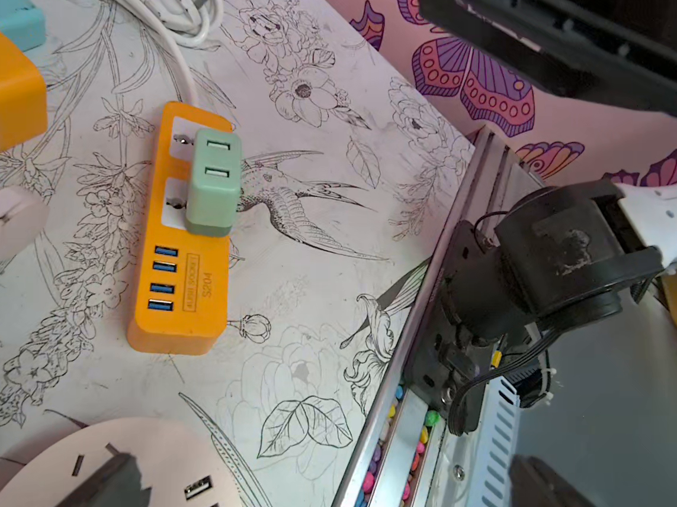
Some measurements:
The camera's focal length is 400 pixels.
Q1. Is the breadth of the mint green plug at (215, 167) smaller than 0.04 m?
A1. Yes.

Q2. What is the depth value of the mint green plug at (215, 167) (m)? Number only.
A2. 0.224

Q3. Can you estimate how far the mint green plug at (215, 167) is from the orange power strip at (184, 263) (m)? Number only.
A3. 0.056

